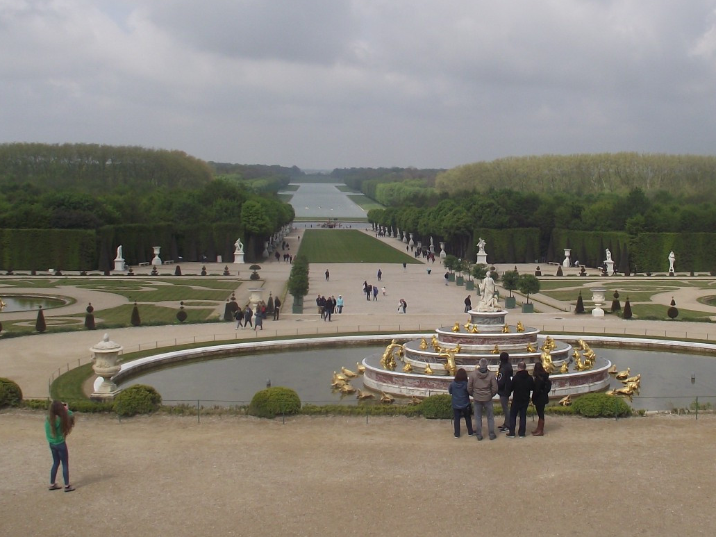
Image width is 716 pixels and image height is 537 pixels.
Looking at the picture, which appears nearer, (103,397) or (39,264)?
(103,397)

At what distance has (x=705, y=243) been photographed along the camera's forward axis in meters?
67.1

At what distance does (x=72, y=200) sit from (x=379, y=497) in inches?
2695

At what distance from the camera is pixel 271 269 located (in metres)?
69.8

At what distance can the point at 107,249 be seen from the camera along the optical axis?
70290mm

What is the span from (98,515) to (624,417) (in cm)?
1000

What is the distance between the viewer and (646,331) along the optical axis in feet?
109

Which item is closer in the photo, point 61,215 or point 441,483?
point 441,483

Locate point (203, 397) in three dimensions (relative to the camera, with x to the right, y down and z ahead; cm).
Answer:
(-389, 325, 2306)

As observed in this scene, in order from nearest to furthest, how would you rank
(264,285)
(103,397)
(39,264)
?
(103,397)
(264,285)
(39,264)

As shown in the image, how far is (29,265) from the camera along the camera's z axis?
67.5 meters

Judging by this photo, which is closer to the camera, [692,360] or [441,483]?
[441,483]

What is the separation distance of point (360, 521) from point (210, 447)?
4882 mm

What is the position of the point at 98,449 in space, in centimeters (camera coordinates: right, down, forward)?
(-429, 300, 1533)

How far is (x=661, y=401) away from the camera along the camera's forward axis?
2118cm

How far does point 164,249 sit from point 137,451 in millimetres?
64610

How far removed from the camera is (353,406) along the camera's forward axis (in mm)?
18872

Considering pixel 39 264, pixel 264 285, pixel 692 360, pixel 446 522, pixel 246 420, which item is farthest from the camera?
pixel 39 264

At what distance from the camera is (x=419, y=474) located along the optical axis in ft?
43.1

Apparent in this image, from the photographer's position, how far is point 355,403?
839 inches

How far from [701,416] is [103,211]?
219 ft

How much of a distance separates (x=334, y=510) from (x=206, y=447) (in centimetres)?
440

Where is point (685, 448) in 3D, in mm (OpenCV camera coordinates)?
(5466, 2999, 14295)
